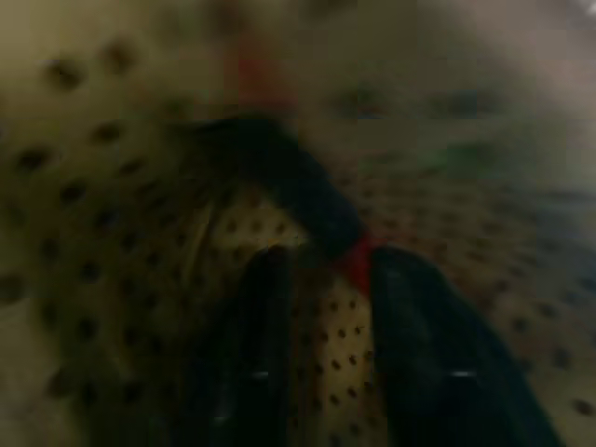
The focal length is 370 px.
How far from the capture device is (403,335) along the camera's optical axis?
0.214 ft

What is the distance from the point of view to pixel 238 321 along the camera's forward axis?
0.068 m

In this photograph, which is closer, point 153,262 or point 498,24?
point 498,24

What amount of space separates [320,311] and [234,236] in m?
0.041

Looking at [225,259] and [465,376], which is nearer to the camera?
[465,376]

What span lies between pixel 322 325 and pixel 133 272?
0.069 m

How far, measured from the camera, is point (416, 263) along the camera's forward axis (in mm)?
83

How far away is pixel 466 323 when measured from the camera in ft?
0.218

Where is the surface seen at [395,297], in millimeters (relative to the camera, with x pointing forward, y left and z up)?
(72, -20, -15)

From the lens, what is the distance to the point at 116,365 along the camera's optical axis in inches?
2.52

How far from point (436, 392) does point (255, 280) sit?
0.130 ft

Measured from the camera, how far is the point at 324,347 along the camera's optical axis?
12.1cm

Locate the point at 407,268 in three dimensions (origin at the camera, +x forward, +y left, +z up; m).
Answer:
(0.080, -0.025, -0.010)

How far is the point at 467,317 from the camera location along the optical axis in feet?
0.224

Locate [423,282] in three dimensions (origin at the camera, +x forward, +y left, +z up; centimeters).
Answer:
(7.5, -2.7, -1.2)

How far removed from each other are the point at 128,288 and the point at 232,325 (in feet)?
0.070

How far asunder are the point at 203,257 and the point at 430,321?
5.6cm

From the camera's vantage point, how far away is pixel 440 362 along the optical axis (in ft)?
0.197

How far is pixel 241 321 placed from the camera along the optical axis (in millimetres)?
68
